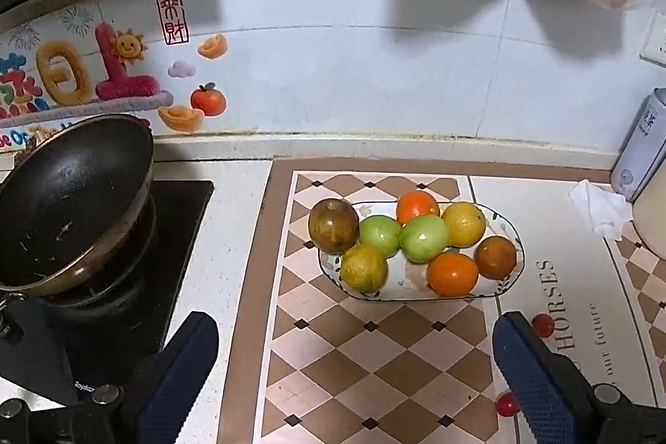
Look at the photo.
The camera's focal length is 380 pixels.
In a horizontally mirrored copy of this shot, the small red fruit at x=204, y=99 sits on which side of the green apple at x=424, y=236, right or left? right
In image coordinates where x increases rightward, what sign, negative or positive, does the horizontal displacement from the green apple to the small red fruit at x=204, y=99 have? negative
